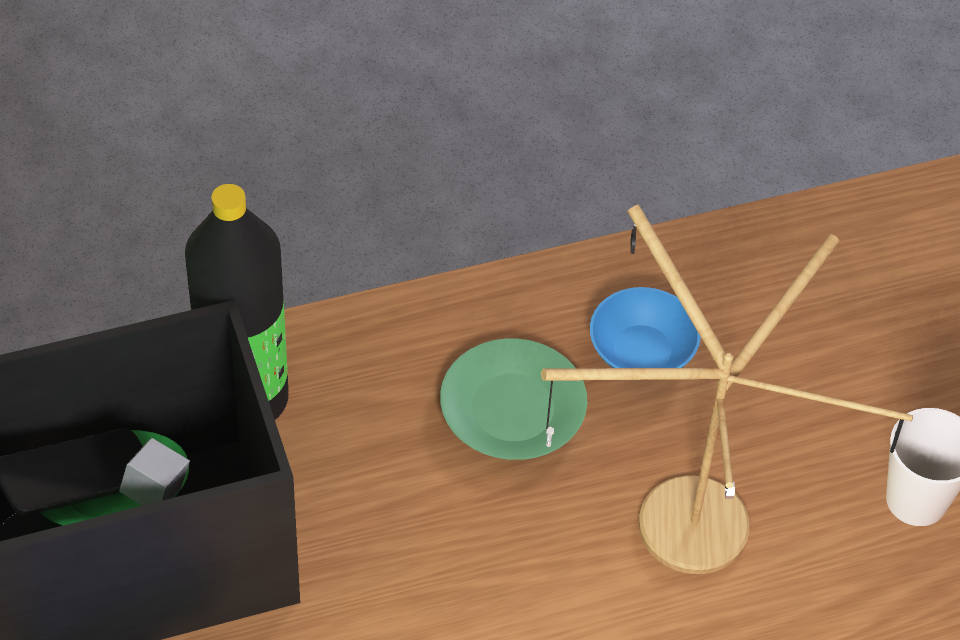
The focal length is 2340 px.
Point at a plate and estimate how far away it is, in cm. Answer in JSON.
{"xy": [511, 399], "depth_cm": 234.5}
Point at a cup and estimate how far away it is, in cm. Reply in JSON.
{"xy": [927, 459], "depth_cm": 213.3}
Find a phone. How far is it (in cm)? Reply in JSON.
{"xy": [67, 471], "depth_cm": 210.5}
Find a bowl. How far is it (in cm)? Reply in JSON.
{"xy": [643, 330], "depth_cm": 240.2}
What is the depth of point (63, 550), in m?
2.00
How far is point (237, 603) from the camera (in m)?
2.17
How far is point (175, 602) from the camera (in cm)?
213.0
